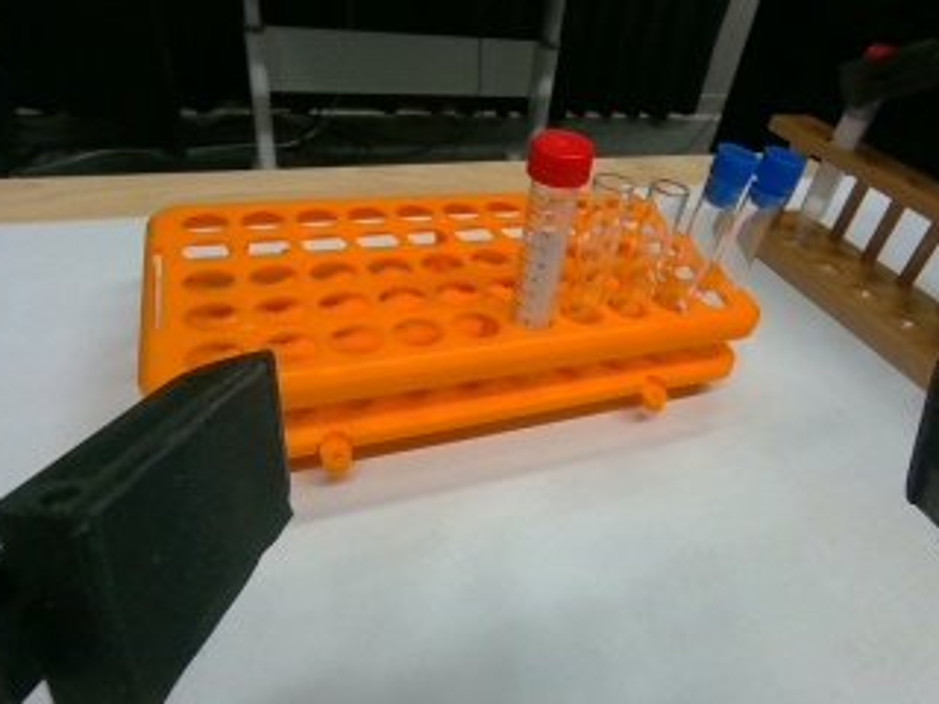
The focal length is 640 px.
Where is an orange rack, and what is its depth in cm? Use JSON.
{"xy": [362, 286], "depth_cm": 24.9}
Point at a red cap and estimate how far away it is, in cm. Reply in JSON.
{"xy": [561, 151], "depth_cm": 20.1}
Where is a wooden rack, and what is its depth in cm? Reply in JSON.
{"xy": [911, 324], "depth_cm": 36.8}
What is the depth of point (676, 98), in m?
2.57
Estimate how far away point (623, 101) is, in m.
2.47
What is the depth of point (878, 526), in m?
0.26
